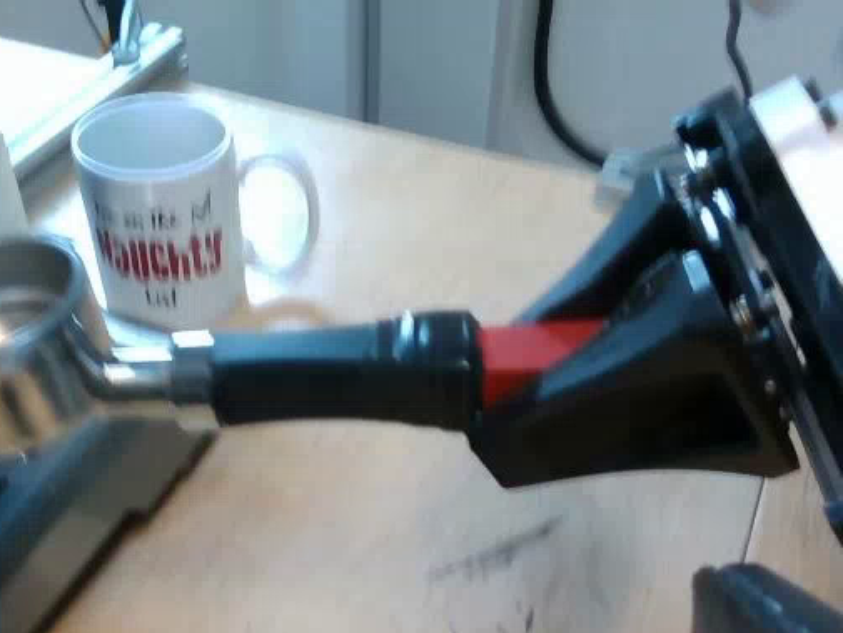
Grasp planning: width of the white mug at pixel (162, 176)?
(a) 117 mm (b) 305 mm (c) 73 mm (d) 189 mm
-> a
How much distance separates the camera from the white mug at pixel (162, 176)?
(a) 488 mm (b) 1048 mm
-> a
